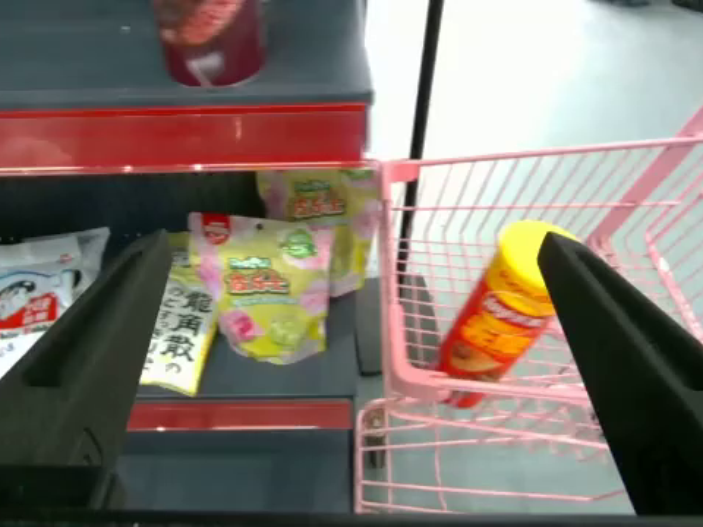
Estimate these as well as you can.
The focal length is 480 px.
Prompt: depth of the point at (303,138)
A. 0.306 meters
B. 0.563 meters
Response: A

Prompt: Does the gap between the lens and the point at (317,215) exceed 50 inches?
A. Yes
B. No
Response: B

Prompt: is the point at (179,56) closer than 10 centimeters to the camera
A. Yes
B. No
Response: B

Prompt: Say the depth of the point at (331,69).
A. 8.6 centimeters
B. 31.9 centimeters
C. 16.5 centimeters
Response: B

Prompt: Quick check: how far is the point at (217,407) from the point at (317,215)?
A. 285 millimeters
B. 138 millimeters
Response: A

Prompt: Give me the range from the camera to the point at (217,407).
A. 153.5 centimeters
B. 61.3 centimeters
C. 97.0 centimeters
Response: B

